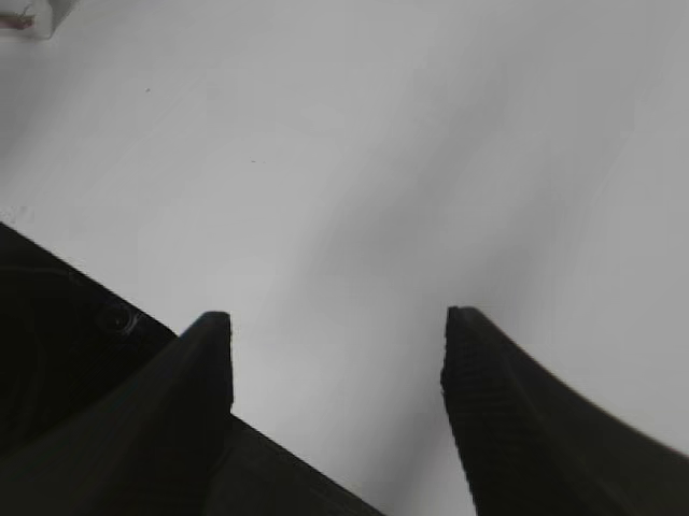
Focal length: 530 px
Give the distance from the end effector fingertips to the label at (22,16). I need it in inches. Leave out the unit.

16

